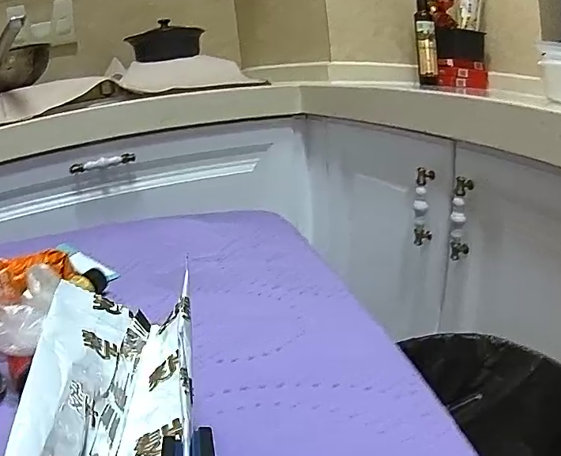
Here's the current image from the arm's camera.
What's the distance from my viewpoint to point (x=95, y=347)?
A) 9cm B) 20cm C) 14cm
C
Estimate the depth separation of point (x=491, y=141) relative to point (x=376, y=425).
A) 36cm B) 24cm C) 10cm D) 15cm
A
What is the true 3D distance from point (x=435, y=192) to point (x=376, y=425)?
A) 90cm B) 56cm
B
What's the 3D distance point (x=264, y=88) to point (x=491, y=141)?
A) 107cm B) 49cm C) 23cm
B
Need to know the nearer one: point (x=264, y=88) or point (x=435, y=192).
A) point (x=264, y=88) B) point (x=435, y=192)
B
